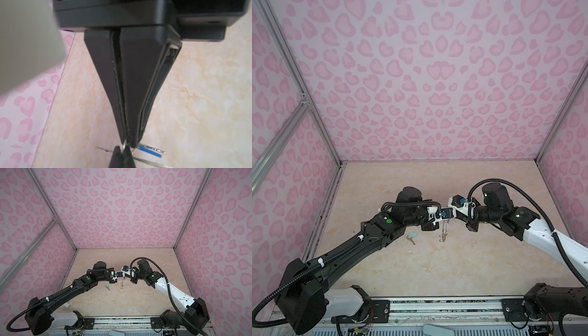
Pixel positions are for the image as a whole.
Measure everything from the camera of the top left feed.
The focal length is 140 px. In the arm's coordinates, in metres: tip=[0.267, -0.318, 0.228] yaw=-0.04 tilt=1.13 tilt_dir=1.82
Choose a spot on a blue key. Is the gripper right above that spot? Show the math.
Blue key: at (150, 152)
Where the gripper would land: (184, 163)
Gap right in the image ≈ -0.065 m
Gap up in the image ≈ 0.022 m
Image right, in the arm's axes = (cos(yaw), sin(yaw)) = (cos(-0.04), sin(-0.04)) = (0.999, -0.040)
Image up, in the arm's axes = (-sin(yaw), cos(yaw)) = (0.040, 0.999)
Move = gap right × image right + gap up × image up = -0.065 × (0.999, -0.040) + 0.022 × (0.040, 0.999) = (-0.064, 0.025) m
New position = tip + move = (0.267, -0.318) + (-0.064, 0.025) = (0.203, -0.293) m
Distance to move = √((-0.064)² + 0.025²) = 0.069 m
Lined up (within 0.02 m)? 0.069 ≥ 0.02, so no
